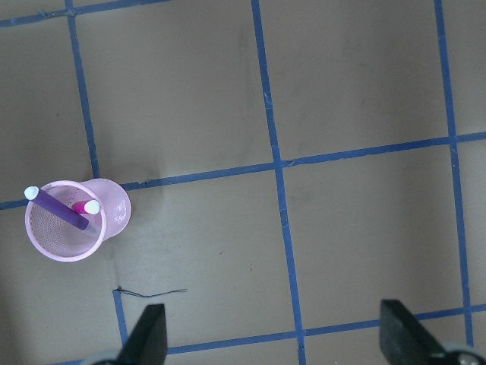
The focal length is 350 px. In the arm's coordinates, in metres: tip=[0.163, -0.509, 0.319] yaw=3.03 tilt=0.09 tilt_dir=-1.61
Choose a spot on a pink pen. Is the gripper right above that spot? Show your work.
Pink pen: pixel (86, 207)
Going straight down, the gripper lands at: (256, 220)
Error right in the image ≈ -0.178 m
Error up in the image ≈ 0.033 m
Image right, in the arm's axes = (cos(yaw), sin(yaw)) = (cos(3.03), sin(3.03)) = (-0.994, 0.111)
Image up, in the arm's axes = (-sin(yaw), cos(yaw)) = (-0.111, -0.994)
Move = error right · image right + error up · image up = -0.178 · (-0.994, 0.111) + 0.033 · (-0.111, -0.994) = (0.173, -0.053) m
Target = tip + move = (0.163, -0.509) + (0.173, -0.053) = (0.336, -0.562) m
Length of the move = √(0.173² + (-0.053)²) = 0.181 m
Lined up (within 0.02 m)? 0.181 ≥ 0.02, so no
